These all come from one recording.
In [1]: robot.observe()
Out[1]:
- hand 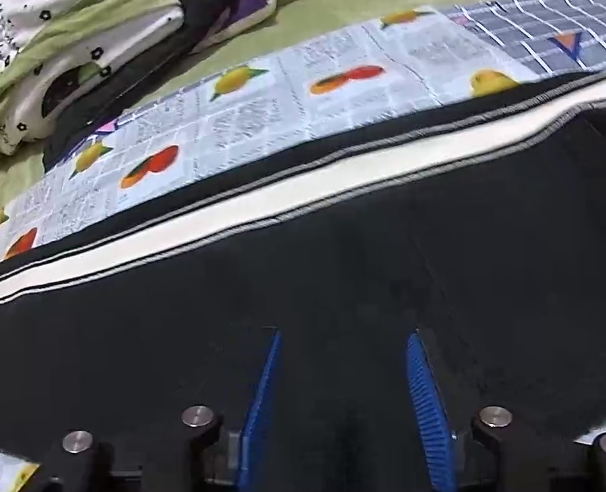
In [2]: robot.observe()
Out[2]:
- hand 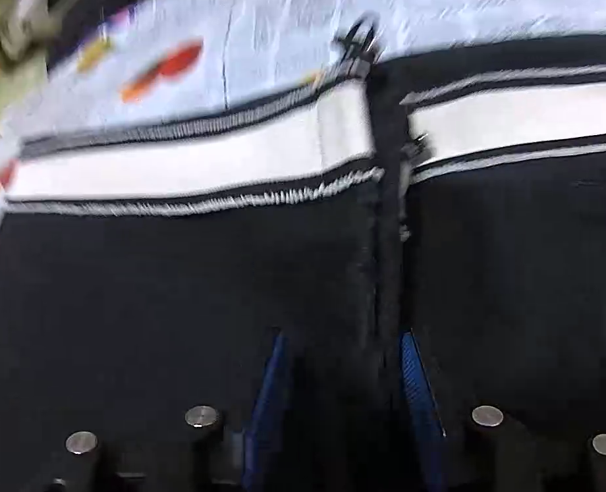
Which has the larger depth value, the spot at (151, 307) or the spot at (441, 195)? spot at (151, 307)
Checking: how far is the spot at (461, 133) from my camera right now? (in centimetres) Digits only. 15.0
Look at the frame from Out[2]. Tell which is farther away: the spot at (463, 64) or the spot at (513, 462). spot at (463, 64)
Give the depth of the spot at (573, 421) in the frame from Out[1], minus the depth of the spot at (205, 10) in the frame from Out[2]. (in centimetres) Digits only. -17.9
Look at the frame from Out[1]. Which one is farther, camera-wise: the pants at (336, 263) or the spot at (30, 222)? spot at (30, 222)
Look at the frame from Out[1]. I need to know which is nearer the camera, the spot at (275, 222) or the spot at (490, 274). spot at (490, 274)
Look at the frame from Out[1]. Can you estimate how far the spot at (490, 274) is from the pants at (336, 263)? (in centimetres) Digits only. 9.6
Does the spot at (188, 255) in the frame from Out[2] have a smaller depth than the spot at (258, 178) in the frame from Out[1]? yes
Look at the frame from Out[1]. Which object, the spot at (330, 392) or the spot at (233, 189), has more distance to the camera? spot at (233, 189)
